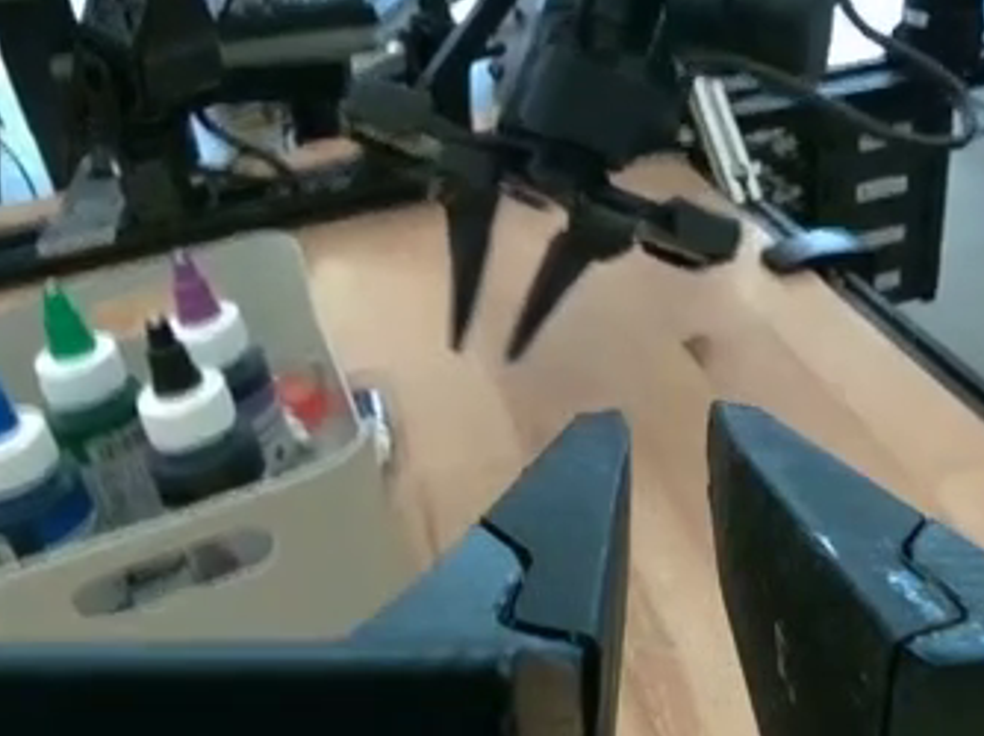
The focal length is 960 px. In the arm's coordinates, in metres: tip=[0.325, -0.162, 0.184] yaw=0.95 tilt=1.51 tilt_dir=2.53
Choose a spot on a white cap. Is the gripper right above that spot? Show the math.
White cap: at (4, 463)
Spot straight below the gripper: below the picture
Offset right in the picture ≈ -0.184 m
Offset up in the picture ≈ 0.135 m
Picture right, in the arm's axes = (cos(yaw), sin(yaw)) = (cos(0.95), sin(0.95)) = (0.582, 0.813)
Picture up, in the arm's axes = (-sin(yaw), cos(yaw)) = (-0.813, 0.582)
Move = offset right × picture right + offset up × picture up = -0.184 × (0.582, 0.813) + 0.135 × (-0.813, 0.582) = (-0.217, -0.071) m
Goal = tip + move = (0.325, -0.162) + (-0.217, -0.071) = (0.108, -0.233) m
Length of the move = √((-0.217)² + (-0.071)²) = 0.228 m
Lined up (within 0.02 m)? 0.228 ≥ 0.02, so no
